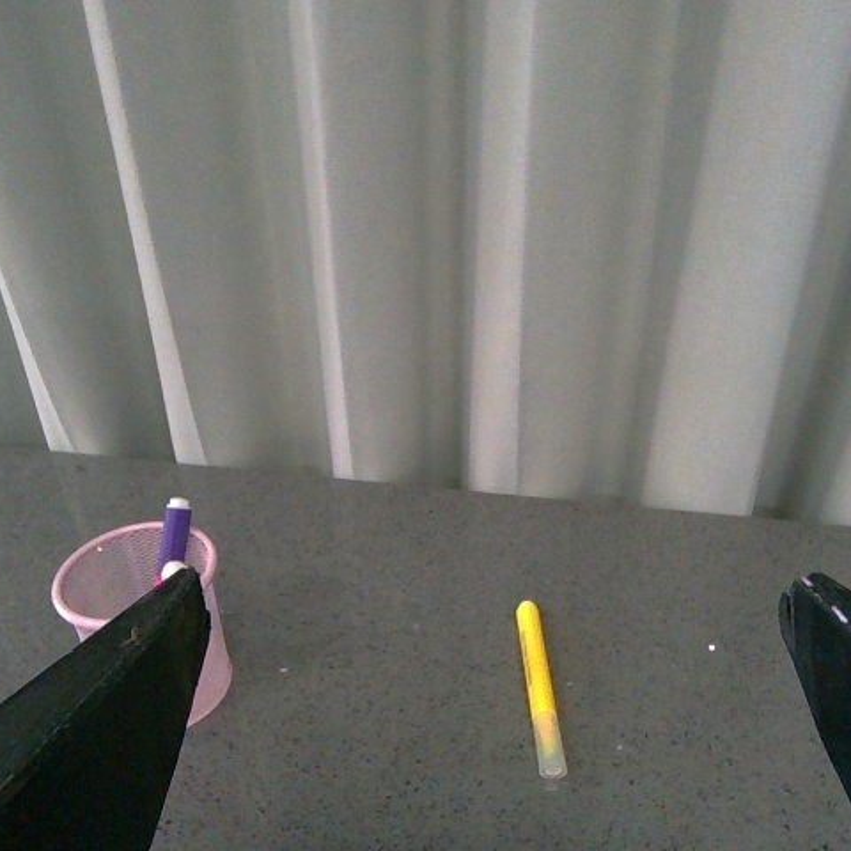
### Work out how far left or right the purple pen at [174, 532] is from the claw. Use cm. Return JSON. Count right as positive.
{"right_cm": -16}

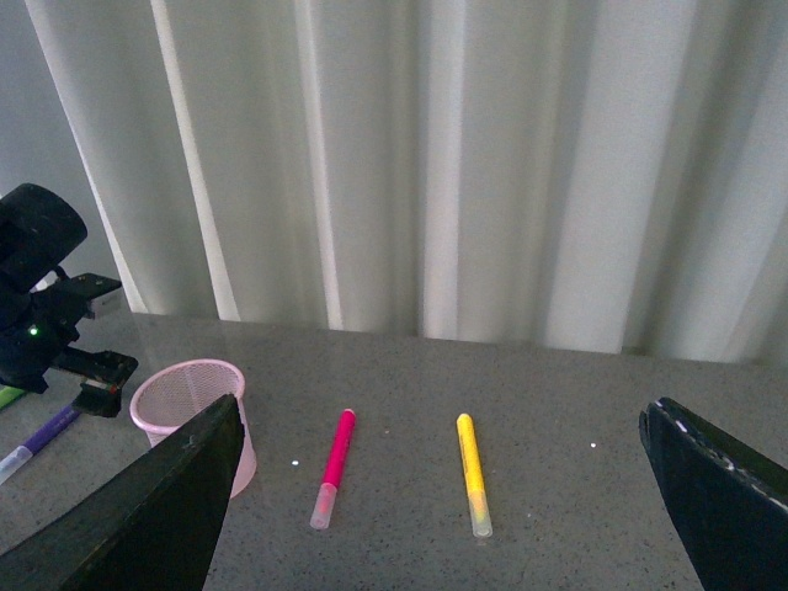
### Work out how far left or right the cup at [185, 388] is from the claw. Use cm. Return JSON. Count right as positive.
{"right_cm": -20}

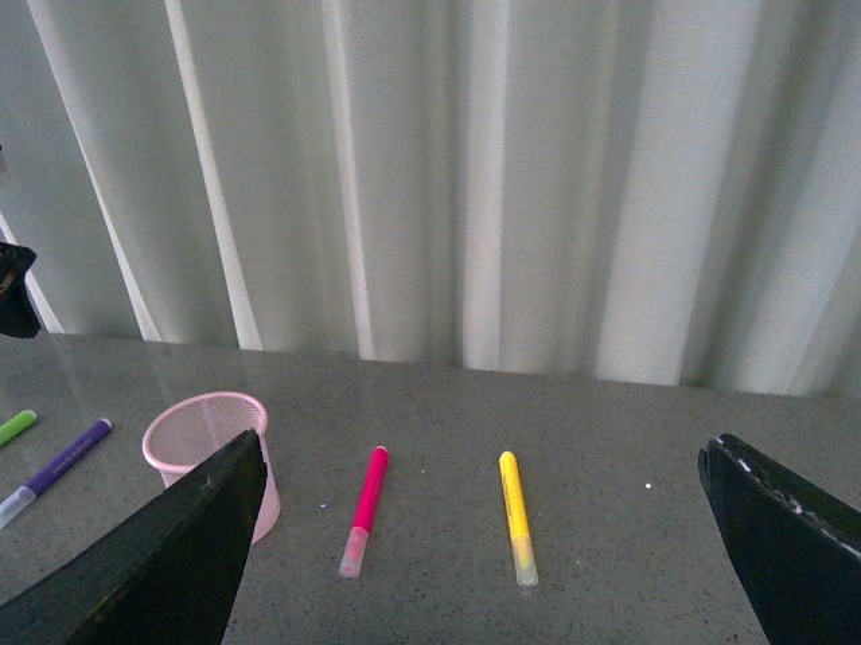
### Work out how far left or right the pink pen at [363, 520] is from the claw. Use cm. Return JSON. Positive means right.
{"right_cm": -6}

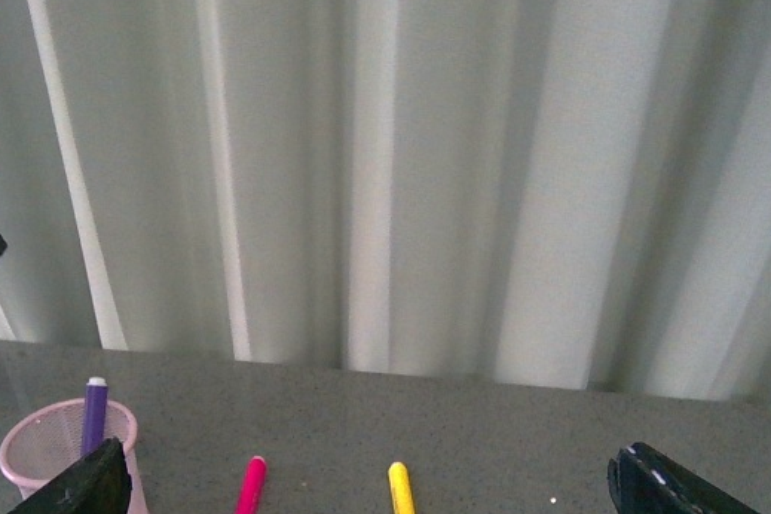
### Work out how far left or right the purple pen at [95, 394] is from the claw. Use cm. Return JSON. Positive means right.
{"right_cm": -17}

